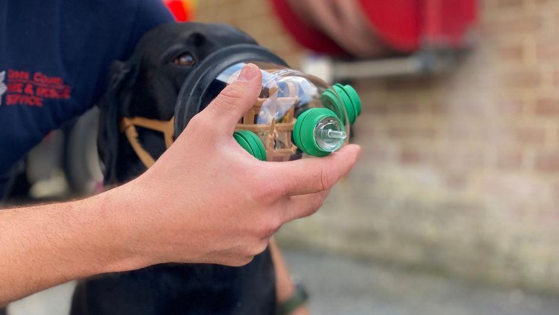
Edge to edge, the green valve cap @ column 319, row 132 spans 0.036 m.
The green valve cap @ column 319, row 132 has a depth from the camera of 0.671 m.
